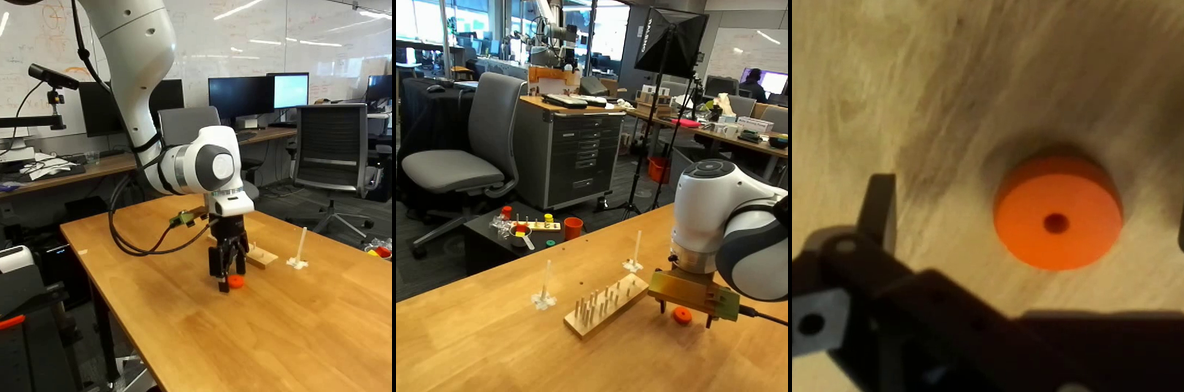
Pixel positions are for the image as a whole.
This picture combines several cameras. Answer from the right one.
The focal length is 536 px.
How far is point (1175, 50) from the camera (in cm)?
13.7
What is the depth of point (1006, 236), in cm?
16.0
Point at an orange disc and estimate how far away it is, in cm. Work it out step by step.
Location: (1037, 228)
Opposite edges: (997, 236), (1115, 189)
Apparent span = sqrt((1115 - 997)^2 + (236 - 189)^2) = 127 px
Real span ≈ 3.6 cm
Depth = focal length * real span / apparent span = 536 * 3.6 / 127 = 15.2 cm
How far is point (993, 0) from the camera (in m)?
0.136
